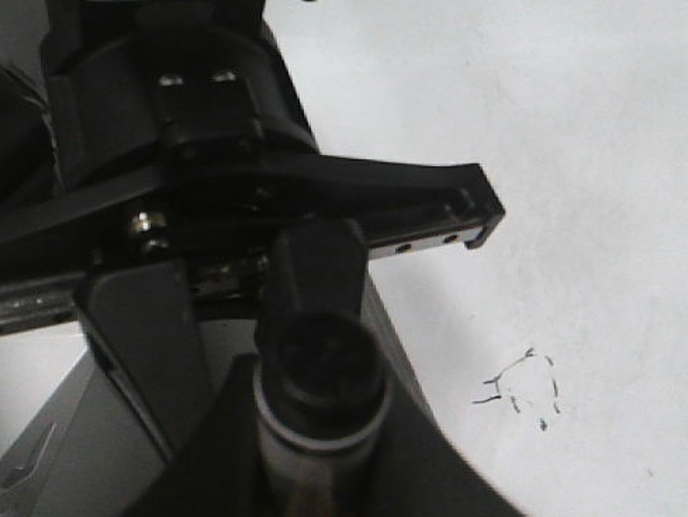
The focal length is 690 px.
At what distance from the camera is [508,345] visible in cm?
31.8

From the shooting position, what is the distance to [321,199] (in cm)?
16.3

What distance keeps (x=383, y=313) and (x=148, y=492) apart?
293 mm

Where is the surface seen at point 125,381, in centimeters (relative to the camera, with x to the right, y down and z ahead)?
(-4.4, 2.5, 13.9)

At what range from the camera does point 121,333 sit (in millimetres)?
137

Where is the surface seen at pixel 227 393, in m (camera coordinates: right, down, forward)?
(-0.017, 0.019, 0.099)

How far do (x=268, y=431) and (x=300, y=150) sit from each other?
0.309ft

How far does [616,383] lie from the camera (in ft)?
0.936

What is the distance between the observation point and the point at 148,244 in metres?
0.147

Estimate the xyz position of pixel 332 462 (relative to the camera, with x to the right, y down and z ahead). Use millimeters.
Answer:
(-1, 23, 79)

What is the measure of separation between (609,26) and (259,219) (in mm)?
256

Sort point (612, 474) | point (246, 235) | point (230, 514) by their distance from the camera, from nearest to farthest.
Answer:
point (230, 514), point (246, 235), point (612, 474)

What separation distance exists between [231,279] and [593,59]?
0.817ft

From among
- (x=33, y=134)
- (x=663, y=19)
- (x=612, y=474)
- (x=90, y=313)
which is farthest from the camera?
(x=33, y=134)

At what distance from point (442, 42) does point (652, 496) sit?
0.262 m

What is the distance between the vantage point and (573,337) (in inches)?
11.88

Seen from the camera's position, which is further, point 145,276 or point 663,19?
point 663,19

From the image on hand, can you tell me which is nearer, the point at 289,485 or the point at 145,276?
the point at 289,485

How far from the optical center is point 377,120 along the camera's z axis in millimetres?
418

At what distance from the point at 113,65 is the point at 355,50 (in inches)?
12.29

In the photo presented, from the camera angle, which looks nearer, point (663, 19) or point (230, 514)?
point (230, 514)

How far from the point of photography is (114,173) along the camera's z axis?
152 millimetres

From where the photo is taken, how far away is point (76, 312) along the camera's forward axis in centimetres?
14.6
